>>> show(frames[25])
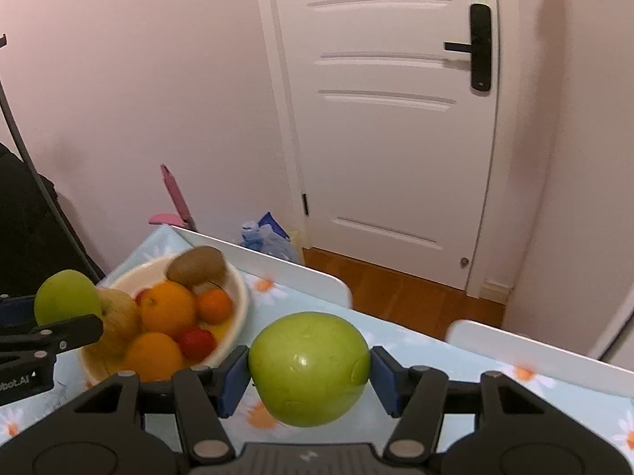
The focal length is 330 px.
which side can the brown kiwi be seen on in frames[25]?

Left.

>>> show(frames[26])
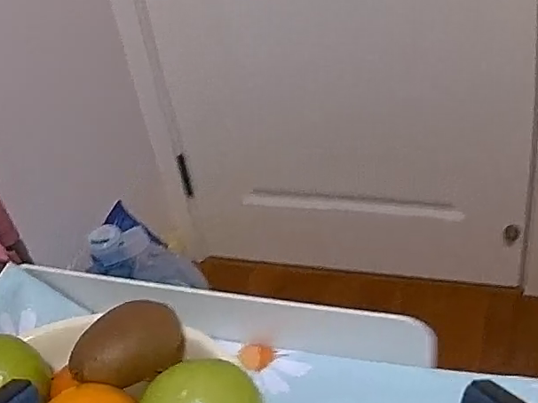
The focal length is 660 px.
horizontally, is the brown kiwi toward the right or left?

Left.

